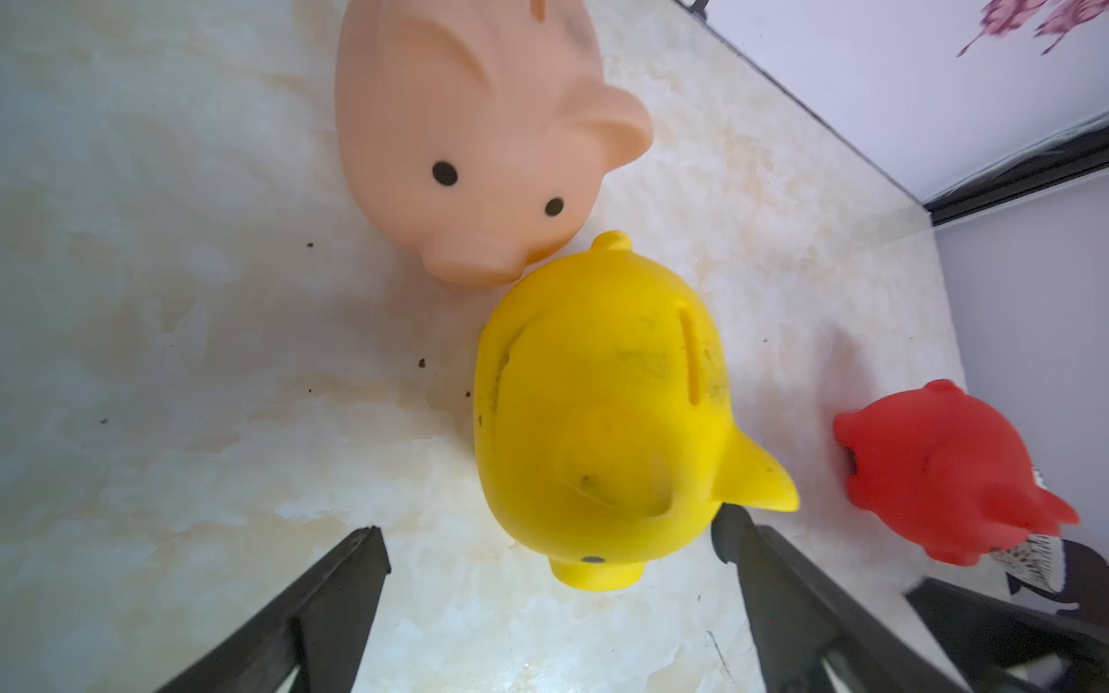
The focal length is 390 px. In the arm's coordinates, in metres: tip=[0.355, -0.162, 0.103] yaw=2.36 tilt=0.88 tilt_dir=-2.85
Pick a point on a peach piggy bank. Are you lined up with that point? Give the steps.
Peach piggy bank: at (487, 128)
Spot straight below the gripper: (516, 533)
Offset right in the picture ≈ -0.024 m
Offset up in the picture ≈ 0.106 m
Picture right, in the arm's axes = (cos(yaw), sin(yaw)) = (cos(2.36), sin(2.36)) = (-0.710, 0.704)
Picture up, in the arm's axes = (-sin(yaw), cos(yaw)) = (-0.704, -0.710)
Move = offset right × picture right + offset up × picture up = -0.024 × (-0.710, 0.704) + 0.106 × (-0.704, -0.710) = (-0.058, -0.092) m
Target = tip + move = (0.355, -0.162) + (-0.058, -0.092) = (0.297, -0.254) m
Length of the move = √((-0.058)² + (-0.092)²) = 0.109 m
Lined up (within 0.02 m)? 0.109 ≥ 0.02, so no
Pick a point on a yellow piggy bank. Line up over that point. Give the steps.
Yellow piggy bank: at (614, 451)
Spot straight below the gripper: (516, 533)
Offset right in the picture ≈ 0.014 m
Offset up in the picture ≈ 0.023 m
Picture right, in the arm's axes = (cos(yaw), sin(yaw)) = (cos(2.36), sin(2.36)) = (-0.710, 0.704)
Picture up, in the arm's axes = (-sin(yaw), cos(yaw)) = (-0.704, -0.710)
Move = offset right × picture right + offset up × picture up = 0.014 × (-0.710, 0.704) + 0.023 × (-0.704, -0.710) = (-0.026, -0.006) m
Target = tip + move = (0.355, -0.162) + (-0.026, -0.006) = (0.329, -0.168) m
Length of the move = √((-0.026)² + (-0.006)²) = 0.027 m
Already lined up (within 0.02 m)? 0.027 ≥ 0.02, so no
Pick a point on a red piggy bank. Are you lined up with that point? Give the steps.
Red piggy bank: at (945, 477)
Spot straight below the gripper: (516, 533)
Offset right in the picture ≈ 0.324 m
Offset up in the picture ≈ 0.003 m
Picture right, in the arm's axes = (cos(yaw), sin(yaw)) = (cos(2.36), sin(2.36)) = (-0.710, 0.704)
Picture up, in the arm's axes = (-sin(yaw), cos(yaw)) = (-0.704, -0.710)
Move = offset right × picture right + offset up × picture up = 0.324 × (-0.710, 0.704) + 0.003 × (-0.704, -0.710) = (-0.232, 0.226) m
Target = tip + move = (0.355, -0.162) + (-0.232, 0.226) = (0.123, 0.064) m
Length of the move = √((-0.232)² + 0.226²) = 0.324 m
Lined up (within 0.02 m)? 0.324 ≥ 0.02, so no
